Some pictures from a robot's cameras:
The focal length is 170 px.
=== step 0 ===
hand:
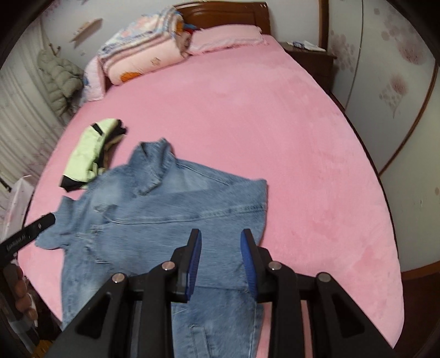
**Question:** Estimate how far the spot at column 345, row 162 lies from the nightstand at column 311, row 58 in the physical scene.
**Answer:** approx. 128.7 centimetres

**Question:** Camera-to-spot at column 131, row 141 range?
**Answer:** approx. 52.2 centimetres

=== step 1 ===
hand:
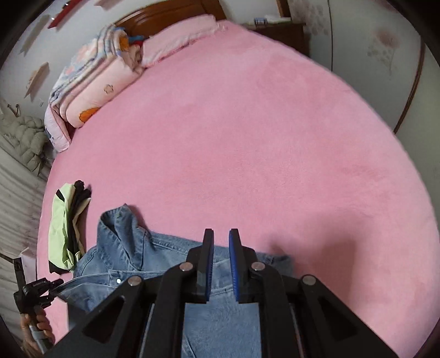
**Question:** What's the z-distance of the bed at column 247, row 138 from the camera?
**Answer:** approx. 29.7 centimetres

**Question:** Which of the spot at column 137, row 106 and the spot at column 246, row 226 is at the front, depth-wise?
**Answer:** the spot at column 246, row 226

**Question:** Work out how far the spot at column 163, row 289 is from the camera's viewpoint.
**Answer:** approx. 5.8 centimetres

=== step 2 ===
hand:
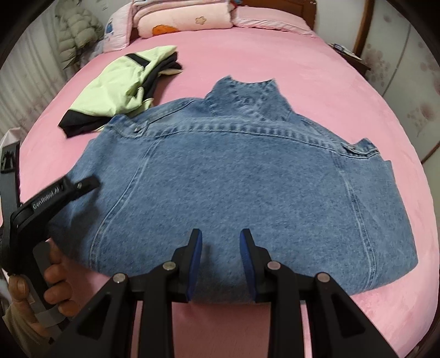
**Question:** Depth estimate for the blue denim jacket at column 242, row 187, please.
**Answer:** approx. 19.3 centimetres

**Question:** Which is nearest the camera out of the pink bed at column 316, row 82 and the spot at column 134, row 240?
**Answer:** the spot at column 134, row 240

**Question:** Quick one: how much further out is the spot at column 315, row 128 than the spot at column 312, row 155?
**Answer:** approx. 4.0 centimetres

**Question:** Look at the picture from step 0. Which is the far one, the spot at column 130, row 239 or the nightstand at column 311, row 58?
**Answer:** the nightstand at column 311, row 58

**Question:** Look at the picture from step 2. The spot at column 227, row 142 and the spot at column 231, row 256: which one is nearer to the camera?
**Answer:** the spot at column 231, row 256

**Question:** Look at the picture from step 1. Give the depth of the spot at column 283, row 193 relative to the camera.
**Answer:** approx. 23.3 centimetres

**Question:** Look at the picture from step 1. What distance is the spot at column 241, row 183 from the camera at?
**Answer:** approx. 26.4 centimetres

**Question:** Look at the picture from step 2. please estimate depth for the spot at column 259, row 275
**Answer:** approx. 7.0 centimetres

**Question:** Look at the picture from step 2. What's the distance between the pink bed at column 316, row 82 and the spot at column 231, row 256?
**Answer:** approx. 49.5 centimetres

